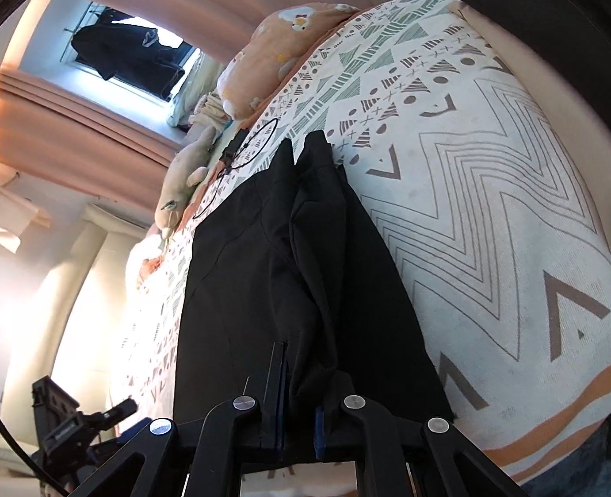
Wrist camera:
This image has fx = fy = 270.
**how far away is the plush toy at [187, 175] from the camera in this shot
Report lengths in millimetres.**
1318

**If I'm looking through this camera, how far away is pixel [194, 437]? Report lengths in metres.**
0.059

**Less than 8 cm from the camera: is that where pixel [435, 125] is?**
no

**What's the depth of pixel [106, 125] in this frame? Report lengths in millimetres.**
1270

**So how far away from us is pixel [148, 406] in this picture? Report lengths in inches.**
20.1

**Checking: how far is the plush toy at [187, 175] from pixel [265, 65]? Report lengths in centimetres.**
72.6

